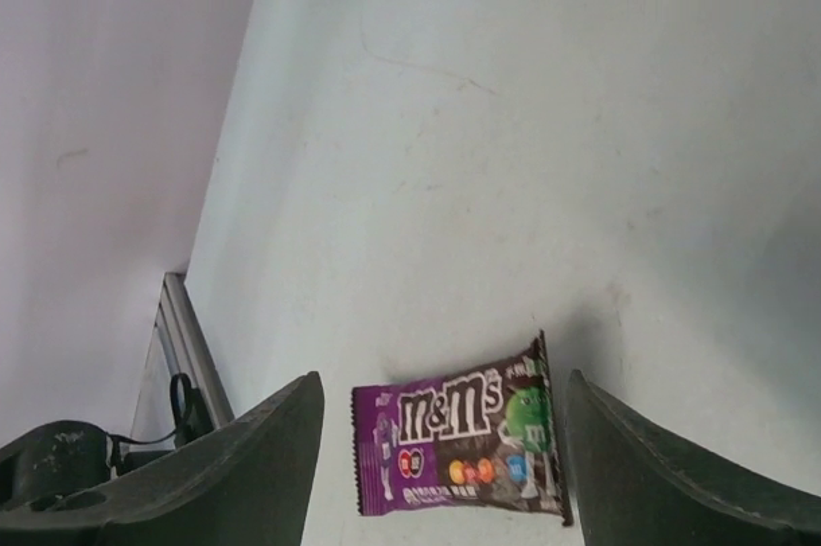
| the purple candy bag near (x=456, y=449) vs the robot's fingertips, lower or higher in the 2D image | lower |
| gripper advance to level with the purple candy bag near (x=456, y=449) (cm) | 2.2 |
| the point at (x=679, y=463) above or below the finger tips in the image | below |
